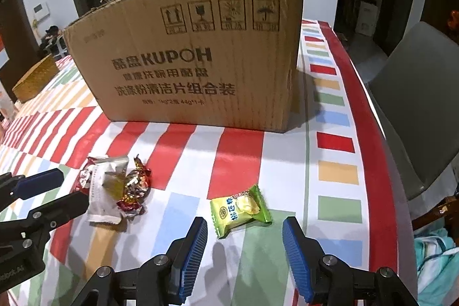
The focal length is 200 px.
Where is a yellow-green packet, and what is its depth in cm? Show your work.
Location: (237, 210)
Edges: (212, 219), (264, 202)
Size in the image = sqrt((264 - 212)**2 + (219 - 202)**2) = 55 px
Actual size ~ 4.2 cm
Depth = focal length * actual size / size in the image = 200 * 4.2 / 55 = 15.3 cm
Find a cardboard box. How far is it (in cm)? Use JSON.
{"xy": [204, 49], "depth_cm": 12.7}
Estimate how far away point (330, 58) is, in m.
0.292
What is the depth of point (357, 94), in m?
0.232
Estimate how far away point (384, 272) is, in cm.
6.3
